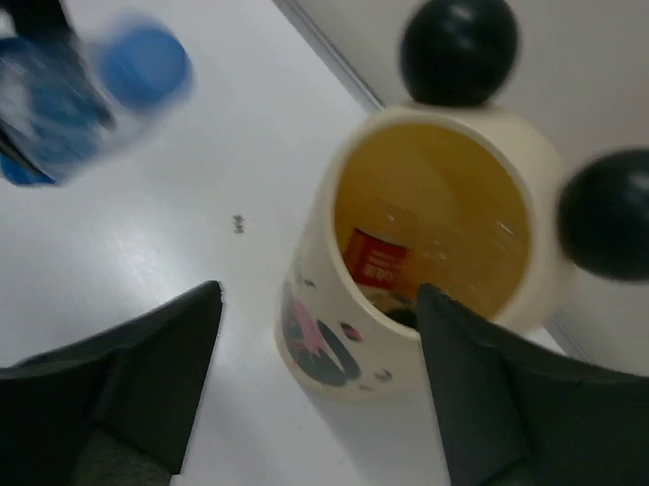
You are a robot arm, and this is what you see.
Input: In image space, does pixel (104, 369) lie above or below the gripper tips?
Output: Below
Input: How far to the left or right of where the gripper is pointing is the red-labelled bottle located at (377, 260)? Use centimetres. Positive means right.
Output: 5.0
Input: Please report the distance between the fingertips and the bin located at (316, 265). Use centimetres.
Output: 15.1
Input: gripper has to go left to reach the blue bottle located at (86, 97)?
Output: Yes
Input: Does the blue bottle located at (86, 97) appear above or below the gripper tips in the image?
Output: Above
